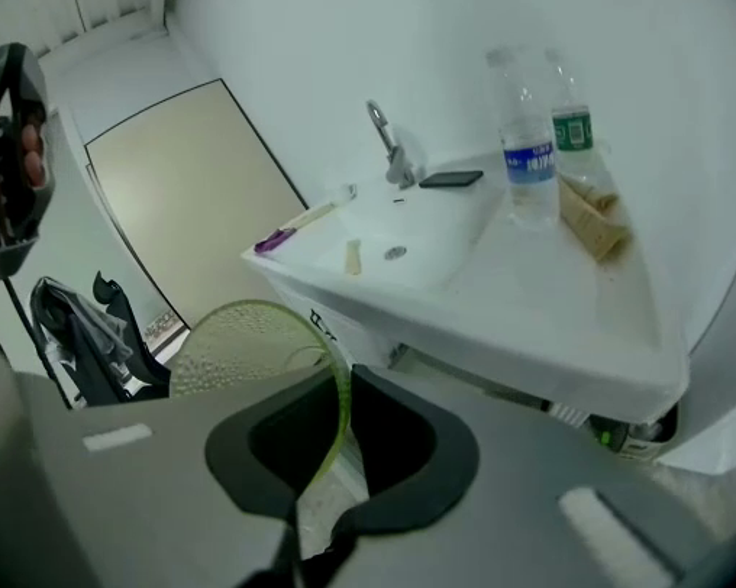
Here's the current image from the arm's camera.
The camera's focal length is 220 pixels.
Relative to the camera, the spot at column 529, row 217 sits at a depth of 243 millimetres.
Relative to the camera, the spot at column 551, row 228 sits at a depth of 226 millimetres.
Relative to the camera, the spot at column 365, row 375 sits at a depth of 97 millimetres.
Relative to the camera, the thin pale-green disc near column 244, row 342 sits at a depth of 127 millimetres.
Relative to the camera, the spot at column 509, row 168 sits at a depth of 211 millimetres.
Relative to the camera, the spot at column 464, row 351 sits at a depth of 169 millimetres.
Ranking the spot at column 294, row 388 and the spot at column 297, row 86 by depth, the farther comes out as the spot at column 297, row 86.
